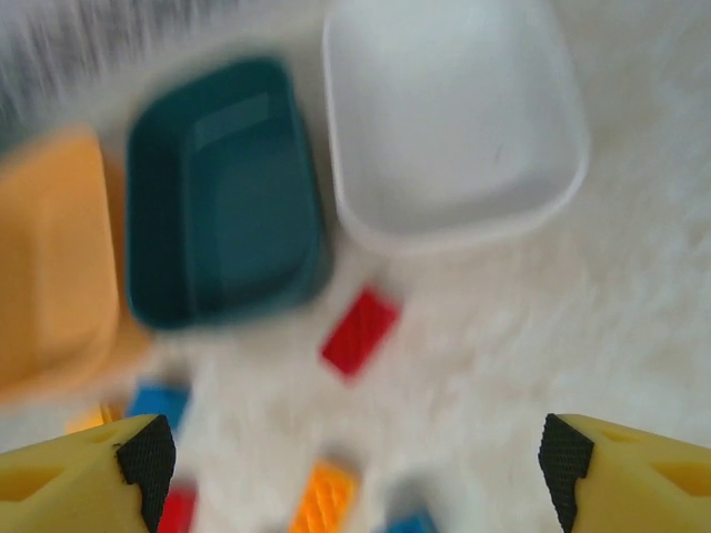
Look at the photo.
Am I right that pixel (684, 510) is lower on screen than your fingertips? yep
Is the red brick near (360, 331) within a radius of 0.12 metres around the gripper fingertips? nope
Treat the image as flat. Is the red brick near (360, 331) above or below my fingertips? above
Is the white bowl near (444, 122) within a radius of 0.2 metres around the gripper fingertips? nope
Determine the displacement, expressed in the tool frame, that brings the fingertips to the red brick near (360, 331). right: 0.004 metres, down: 0.106 metres, forward: 0.200 metres
